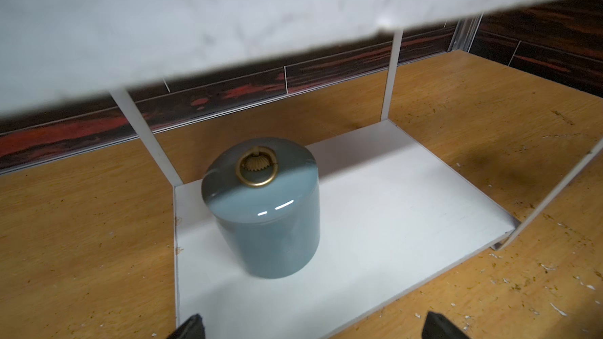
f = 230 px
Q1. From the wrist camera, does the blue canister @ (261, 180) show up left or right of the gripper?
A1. left

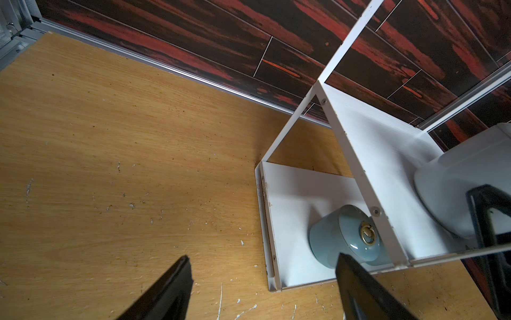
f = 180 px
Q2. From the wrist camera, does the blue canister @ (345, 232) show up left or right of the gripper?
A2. right

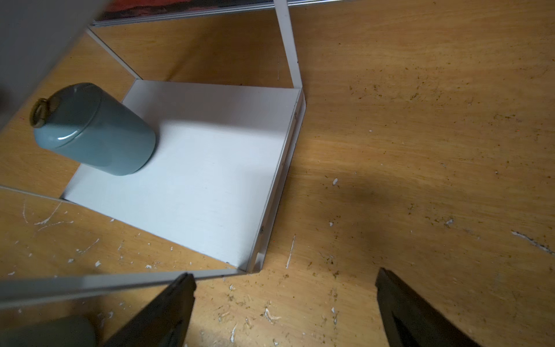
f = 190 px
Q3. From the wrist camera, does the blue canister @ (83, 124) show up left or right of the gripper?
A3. left

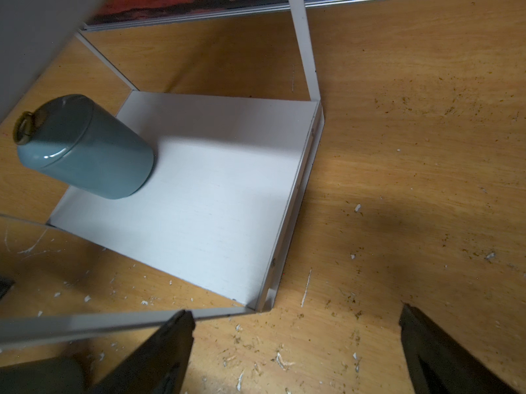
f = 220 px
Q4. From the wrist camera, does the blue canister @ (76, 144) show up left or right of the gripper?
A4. left

